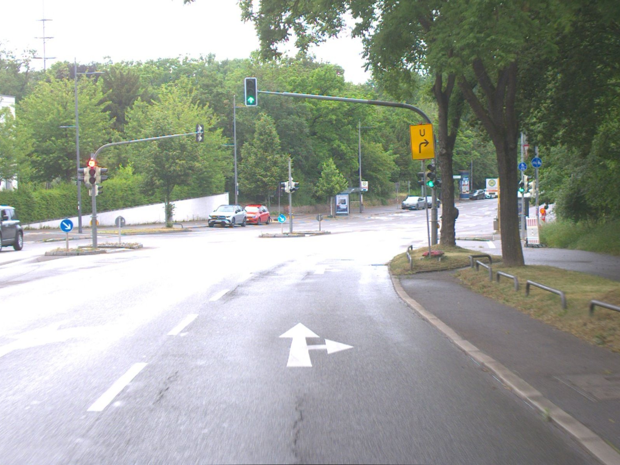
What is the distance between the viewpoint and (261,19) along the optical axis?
3148 cm

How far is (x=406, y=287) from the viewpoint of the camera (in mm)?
26558

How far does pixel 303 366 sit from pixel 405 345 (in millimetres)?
2462

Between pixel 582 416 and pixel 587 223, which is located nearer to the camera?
pixel 582 416

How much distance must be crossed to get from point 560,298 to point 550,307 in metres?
0.61

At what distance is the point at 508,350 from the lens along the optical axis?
47.2 feet

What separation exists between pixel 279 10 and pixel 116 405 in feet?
70.2

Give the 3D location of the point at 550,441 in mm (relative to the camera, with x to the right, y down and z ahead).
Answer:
(1589, 1370, 8781)

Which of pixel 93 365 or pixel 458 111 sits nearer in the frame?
pixel 93 365

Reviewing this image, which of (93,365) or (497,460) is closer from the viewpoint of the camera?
(497,460)

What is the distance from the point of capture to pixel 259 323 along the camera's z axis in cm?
1821

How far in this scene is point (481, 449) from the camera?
8619 mm

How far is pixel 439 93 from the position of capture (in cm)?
3974

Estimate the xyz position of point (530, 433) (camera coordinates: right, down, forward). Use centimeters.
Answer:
(153, 138, 923)

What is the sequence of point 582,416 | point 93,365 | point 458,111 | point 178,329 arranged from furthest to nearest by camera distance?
point 458,111 → point 178,329 → point 93,365 → point 582,416

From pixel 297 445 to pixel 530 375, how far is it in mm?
3866

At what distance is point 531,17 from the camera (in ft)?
83.6

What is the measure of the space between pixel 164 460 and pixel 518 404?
11.3 feet

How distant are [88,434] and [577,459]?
11.1 ft

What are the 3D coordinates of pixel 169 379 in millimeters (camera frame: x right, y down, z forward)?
(-1288, 1339, 12146)

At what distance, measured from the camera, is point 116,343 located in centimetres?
1551

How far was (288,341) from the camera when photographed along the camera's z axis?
15765mm

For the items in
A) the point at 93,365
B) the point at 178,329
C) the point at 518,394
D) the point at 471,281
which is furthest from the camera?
the point at 471,281
